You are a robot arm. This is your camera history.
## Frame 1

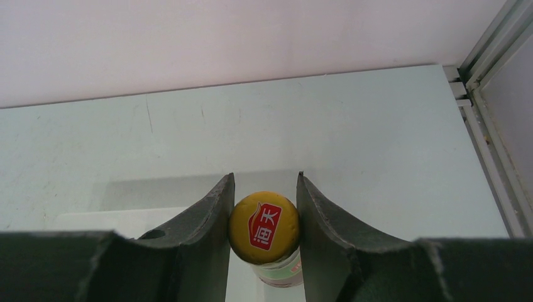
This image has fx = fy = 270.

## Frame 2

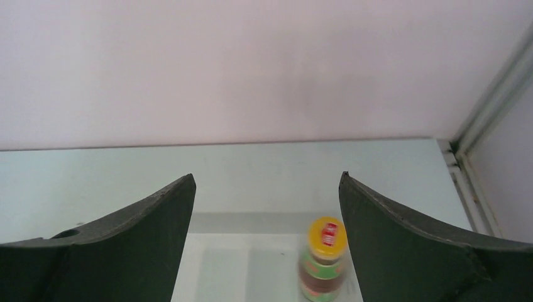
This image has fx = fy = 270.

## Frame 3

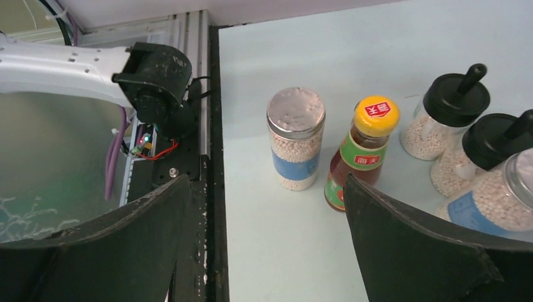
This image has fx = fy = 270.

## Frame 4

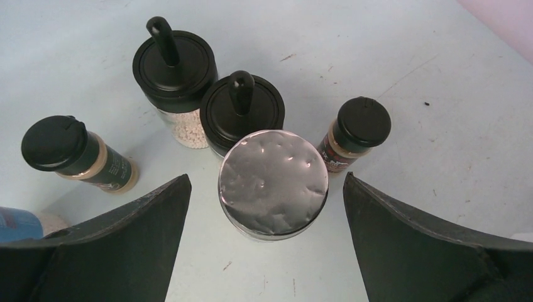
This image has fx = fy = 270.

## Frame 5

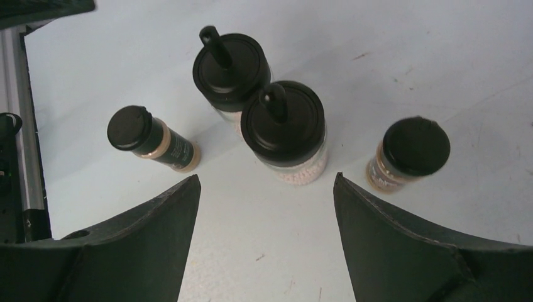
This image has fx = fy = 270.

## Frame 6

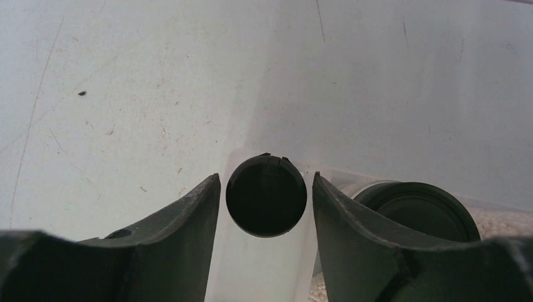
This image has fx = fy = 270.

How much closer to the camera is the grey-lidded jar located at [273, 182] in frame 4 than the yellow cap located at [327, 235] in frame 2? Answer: 79 millimetres.
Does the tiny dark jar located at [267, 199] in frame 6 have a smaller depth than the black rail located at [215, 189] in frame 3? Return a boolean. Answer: True
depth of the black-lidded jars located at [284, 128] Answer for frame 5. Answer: About 191 millimetres.
